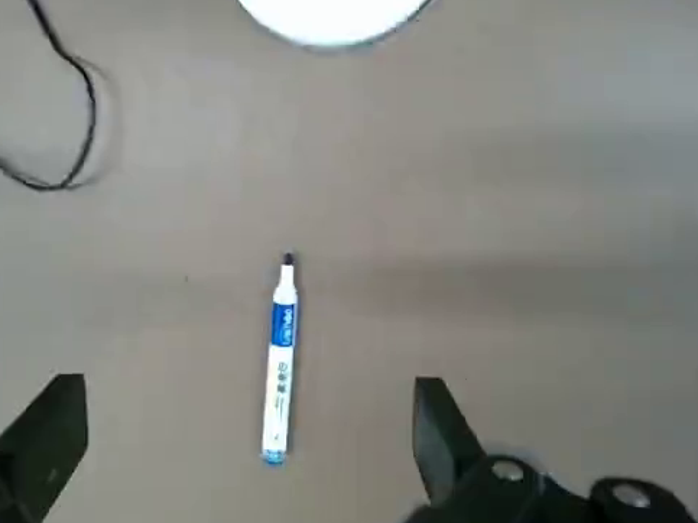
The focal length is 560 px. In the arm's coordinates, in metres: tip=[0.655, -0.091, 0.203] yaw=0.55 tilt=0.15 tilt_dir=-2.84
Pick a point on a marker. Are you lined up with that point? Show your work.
Marker: at (278, 386)
Going straight down, the gripper lands at: (322, 255)
Gap right in the picture ≈ -0.027 m
Gap up in the picture ≈ -0.083 m
Picture right, in the arm's axes = (cos(yaw), sin(yaw)) = (cos(0.55), sin(0.55)) = (0.853, 0.523)
Picture up, in the arm's axes = (-sin(yaw), cos(yaw)) = (-0.523, 0.853)
Move = gap right * picture right + gap up * picture up = -0.027 * (0.853, 0.523) + (-0.083) * (-0.523, 0.853) = (0.020, -0.085) m
New position = tip + move = (0.655, -0.091) + (0.020, -0.085) = (0.675, -0.176) m
Length of the move = sqrt(0.020^2 + (-0.085)^2) = 0.087 m
Lined up (within 0.02 m)? 0.087 >= 0.02, so no
